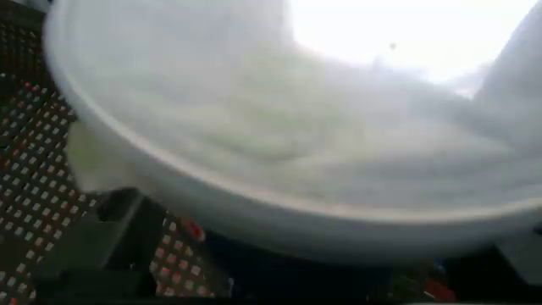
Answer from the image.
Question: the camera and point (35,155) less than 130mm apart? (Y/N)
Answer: N

